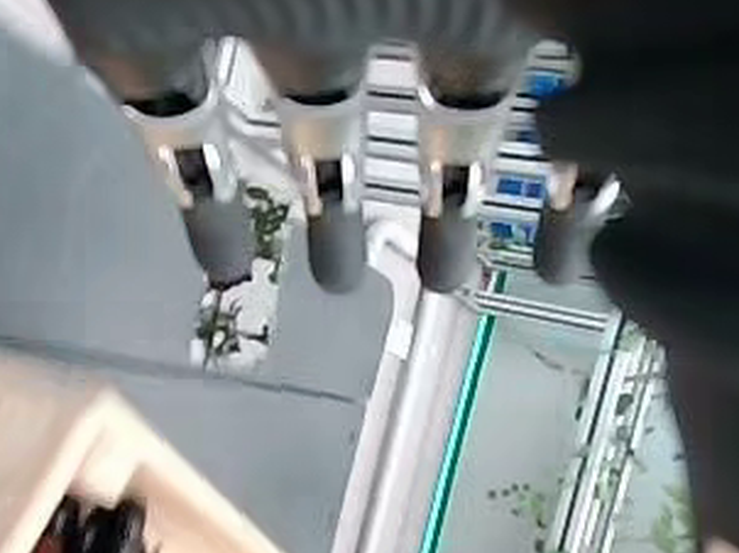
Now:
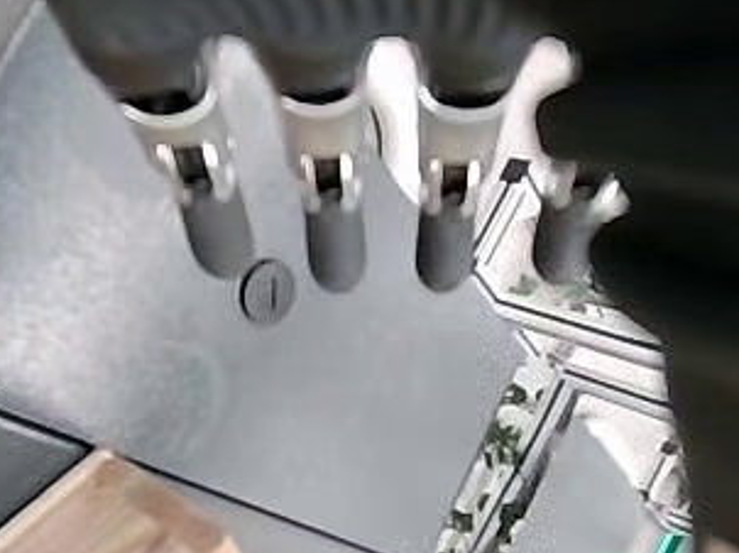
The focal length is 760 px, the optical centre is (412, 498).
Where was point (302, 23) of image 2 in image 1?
on the gripper
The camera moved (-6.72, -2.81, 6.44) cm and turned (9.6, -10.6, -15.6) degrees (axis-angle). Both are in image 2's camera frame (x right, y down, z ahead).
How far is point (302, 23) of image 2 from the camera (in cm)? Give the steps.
Match in image 1: it moves with the camera, so can't triangulate
Depth by eye ≈ 7.7 cm
